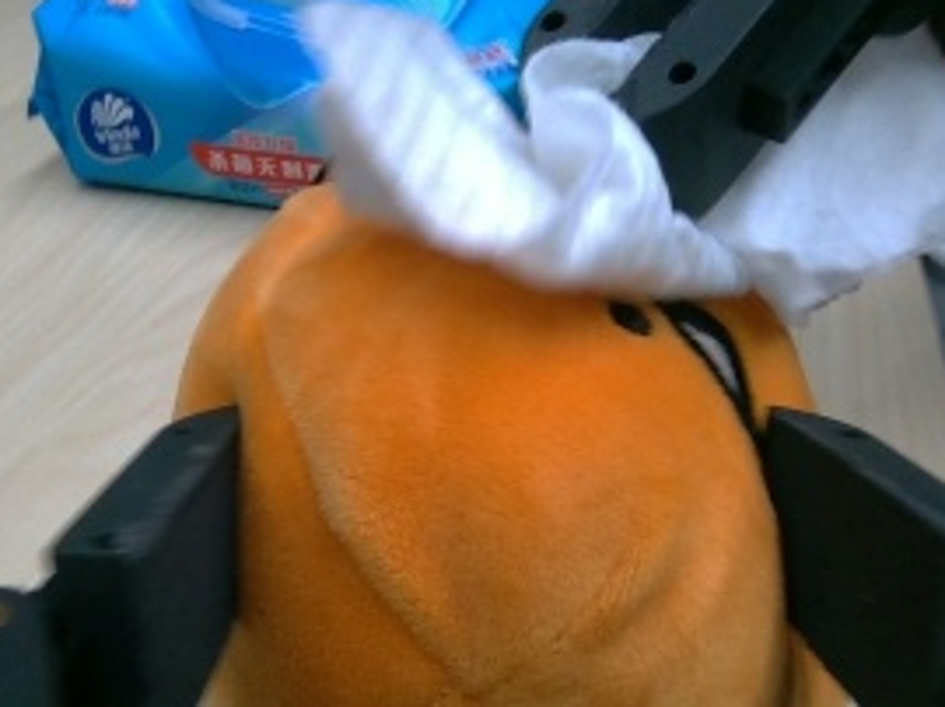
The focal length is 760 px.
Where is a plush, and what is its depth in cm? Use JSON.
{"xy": [516, 656], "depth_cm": 7.2}
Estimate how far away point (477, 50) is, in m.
0.28
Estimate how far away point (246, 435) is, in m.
0.09
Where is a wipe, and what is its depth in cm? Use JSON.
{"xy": [852, 208], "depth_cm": 9.8}
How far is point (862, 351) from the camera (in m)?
0.25
